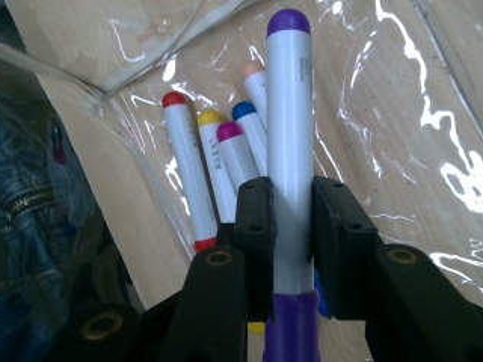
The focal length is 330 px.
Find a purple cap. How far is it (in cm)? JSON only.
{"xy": [290, 23], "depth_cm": 12.1}
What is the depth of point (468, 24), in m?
0.193
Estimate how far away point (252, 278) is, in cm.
8.0
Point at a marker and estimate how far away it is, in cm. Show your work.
Pixel: (174, 104)
Edges: (178, 173), (202, 167)
Apparent size = √((202 − 178)² + (173 − 167)²) = 25 px
Physical size ≈ 1.4 cm
Distance = focal length × physical size / apparent size = 330 × 1.4 / 25 = 18.5 cm
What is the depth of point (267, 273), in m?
0.080
